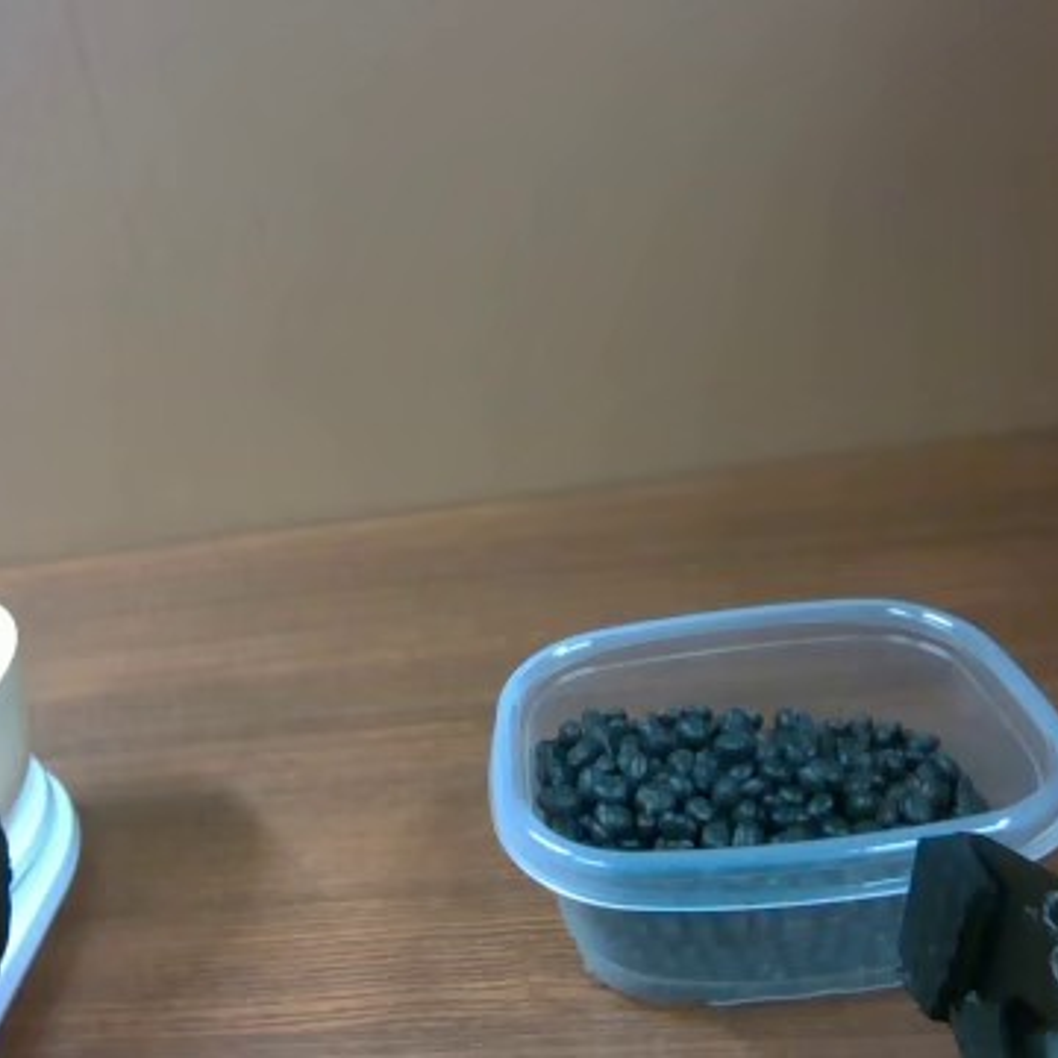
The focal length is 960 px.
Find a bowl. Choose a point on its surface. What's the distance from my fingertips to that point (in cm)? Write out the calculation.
Where the fingertips would meet: at (470, 876), depth ≈ 9.5 cm
Bowl: at (759, 924), depth ≈ 25.3 cm
Ahead = object depth − fingertip depth = 25.3 − 9.5 = 15.8 cm
Right of the fingertips ≈ 7.7 cm
Down from the fingertips ≈ 7.1 cm
Straight-line distance = √(ahead² + right² + down²) = √(15.8² + 7.7² + 7.1²) = 19.0 cm
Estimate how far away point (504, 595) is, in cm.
51.8
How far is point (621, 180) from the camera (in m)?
0.548
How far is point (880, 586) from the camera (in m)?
0.468
